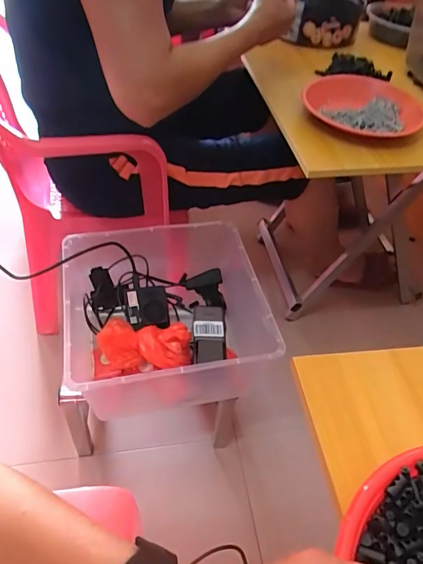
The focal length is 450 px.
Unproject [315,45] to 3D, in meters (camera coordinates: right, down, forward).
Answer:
(0.224, -0.511, 0.966)

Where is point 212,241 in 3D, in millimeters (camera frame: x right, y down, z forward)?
(2, -74, 824)

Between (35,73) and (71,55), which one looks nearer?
(71,55)

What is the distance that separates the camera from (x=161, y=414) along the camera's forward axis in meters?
0.899

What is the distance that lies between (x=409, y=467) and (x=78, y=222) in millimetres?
694

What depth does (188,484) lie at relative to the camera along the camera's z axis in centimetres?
88.3

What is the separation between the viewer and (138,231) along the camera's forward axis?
0.790 meters

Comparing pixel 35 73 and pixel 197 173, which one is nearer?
pixel 35 73

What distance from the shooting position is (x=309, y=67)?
93.5 cm

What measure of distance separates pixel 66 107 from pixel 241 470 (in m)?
0.733

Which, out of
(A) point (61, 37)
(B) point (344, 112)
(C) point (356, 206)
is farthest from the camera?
(C) point (356, 206)

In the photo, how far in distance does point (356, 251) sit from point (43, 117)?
69.8 centimetres

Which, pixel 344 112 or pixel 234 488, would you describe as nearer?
pixel 344 112

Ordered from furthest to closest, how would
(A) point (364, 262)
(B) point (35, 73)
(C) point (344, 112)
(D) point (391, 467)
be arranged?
1. (A) point (364, 262)
2. (C) point (344, 112)
3. (B) point (35, 73)
4. (D) point (391, 467)

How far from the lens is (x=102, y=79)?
21.69 inches

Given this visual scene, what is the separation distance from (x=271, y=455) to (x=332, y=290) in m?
0.501

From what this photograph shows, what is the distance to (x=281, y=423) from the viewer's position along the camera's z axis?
36.79 inches

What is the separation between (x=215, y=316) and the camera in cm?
78.1

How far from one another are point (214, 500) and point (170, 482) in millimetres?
94

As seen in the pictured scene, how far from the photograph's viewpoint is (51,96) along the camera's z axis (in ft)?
2.188

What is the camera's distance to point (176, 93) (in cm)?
69.4

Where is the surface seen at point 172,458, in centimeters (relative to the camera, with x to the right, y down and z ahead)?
(-7.8, 35.3, 89.1)

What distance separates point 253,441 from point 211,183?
52.7cm
